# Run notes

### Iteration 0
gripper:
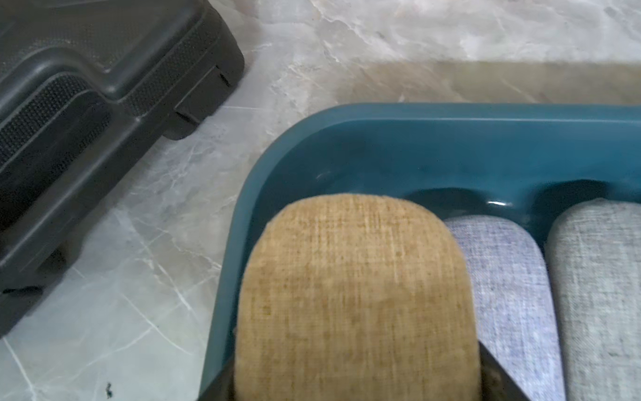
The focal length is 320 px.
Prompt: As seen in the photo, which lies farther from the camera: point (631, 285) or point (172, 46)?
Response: point (172, 46)

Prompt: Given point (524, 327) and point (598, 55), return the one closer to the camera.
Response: point (524, 327)

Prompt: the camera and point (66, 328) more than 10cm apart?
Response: yes

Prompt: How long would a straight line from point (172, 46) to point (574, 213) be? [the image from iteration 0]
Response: approximately 21.4cm

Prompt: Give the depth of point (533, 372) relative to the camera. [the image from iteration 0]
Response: approximately 12.5cm


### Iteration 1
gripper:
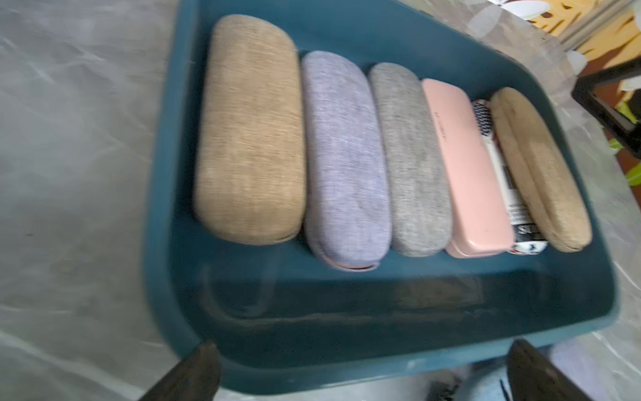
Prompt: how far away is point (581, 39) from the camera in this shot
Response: approximately 61.1cm

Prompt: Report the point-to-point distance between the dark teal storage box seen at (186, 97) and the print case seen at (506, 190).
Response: approximately 27.6cm

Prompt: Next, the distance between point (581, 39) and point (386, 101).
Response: approximately 68.8cm

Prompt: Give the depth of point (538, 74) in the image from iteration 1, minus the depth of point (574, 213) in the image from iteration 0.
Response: 35.8cm


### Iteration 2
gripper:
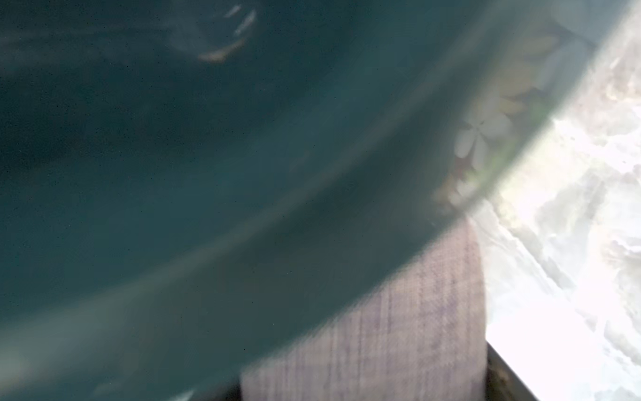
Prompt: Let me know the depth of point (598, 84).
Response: approximately 9.2cm

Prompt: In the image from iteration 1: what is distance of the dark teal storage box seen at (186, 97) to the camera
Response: approximately 14.8cm

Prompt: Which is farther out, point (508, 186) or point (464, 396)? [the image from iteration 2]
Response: point (508, 186)

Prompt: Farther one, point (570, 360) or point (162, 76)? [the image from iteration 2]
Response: point (570, 360)

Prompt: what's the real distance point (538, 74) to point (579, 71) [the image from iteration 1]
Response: approximately 25.3cm

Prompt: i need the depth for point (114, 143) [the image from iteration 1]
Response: approximately 19.8cm

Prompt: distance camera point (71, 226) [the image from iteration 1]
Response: approximately 17.8cm

